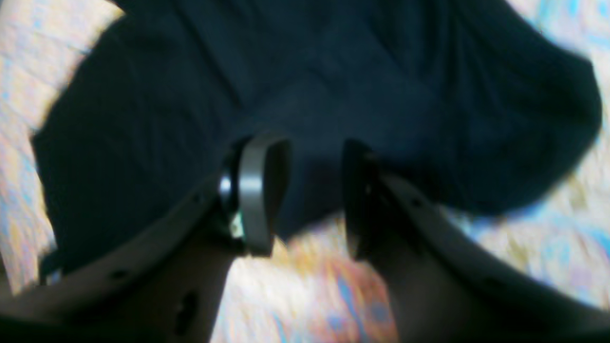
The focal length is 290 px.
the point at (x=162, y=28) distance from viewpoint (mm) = 330
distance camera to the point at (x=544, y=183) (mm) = 165
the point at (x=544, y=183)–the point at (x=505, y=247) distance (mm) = 44
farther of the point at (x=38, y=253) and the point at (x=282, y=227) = point at (x=38, y=253)
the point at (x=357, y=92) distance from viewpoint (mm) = 214
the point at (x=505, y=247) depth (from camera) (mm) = 177
